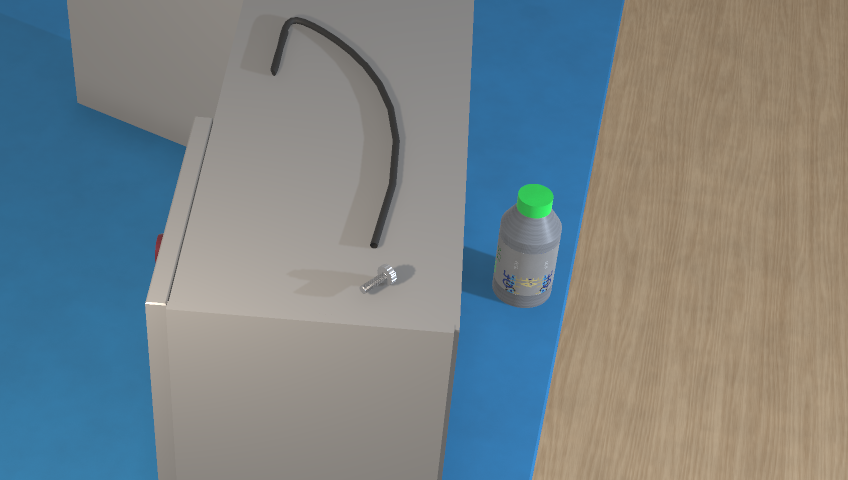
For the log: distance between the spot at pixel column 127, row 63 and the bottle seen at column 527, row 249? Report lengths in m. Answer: 0.43 meters
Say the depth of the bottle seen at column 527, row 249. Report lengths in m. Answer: 1.30 meters
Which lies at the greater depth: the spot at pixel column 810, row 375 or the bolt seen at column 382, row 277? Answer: the spot at pixel column 810, row 375
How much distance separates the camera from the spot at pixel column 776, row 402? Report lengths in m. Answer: 2.42 meters
